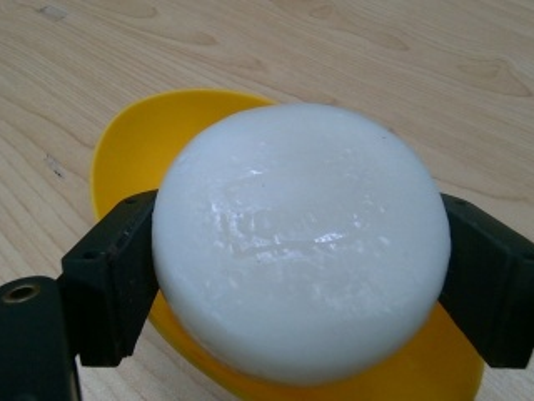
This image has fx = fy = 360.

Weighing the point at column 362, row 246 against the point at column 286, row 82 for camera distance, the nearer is the point at column 362, row 246.
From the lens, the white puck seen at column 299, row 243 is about 72 millimetres away.
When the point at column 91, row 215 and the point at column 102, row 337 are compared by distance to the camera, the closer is the point at column 102, row 337.
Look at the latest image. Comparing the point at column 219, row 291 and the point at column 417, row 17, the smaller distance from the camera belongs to the point at column 219, row 291.
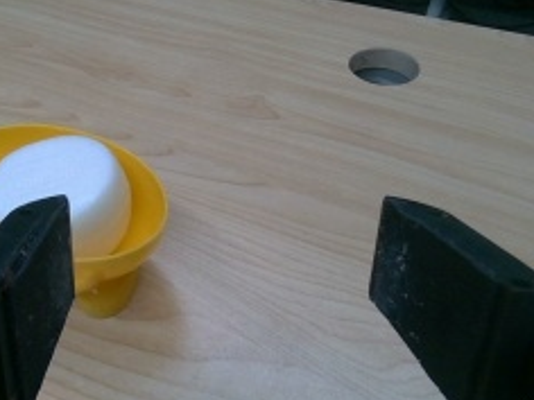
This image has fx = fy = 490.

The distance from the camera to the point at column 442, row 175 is 311 millimetres.
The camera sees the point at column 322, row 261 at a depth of 262 millimetres.
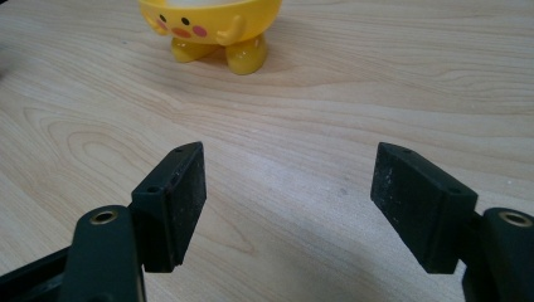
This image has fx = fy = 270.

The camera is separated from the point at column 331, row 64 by 200 millimetres.
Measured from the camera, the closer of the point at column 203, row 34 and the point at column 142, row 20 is the point at column 203, row 34.
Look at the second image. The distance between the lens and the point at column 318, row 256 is 265 millimetres.
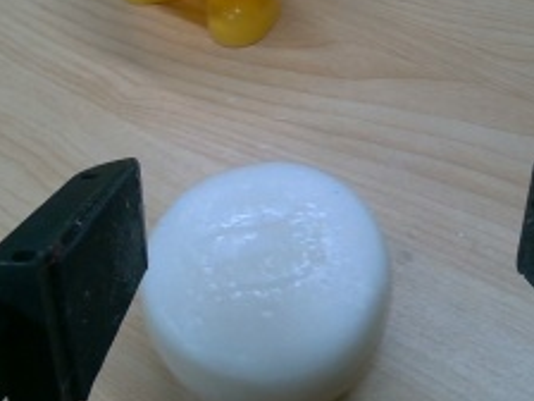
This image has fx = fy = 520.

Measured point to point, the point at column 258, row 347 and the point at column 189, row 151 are 99 millimetres apart.
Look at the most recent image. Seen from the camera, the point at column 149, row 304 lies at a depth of 130 millimetres.
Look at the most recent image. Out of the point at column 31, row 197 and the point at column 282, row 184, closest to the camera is the point at column 282, row 184.
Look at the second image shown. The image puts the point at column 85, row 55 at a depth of 393 millimetres.
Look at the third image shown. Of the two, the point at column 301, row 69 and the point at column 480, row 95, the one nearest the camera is the point at column 480, row 95.
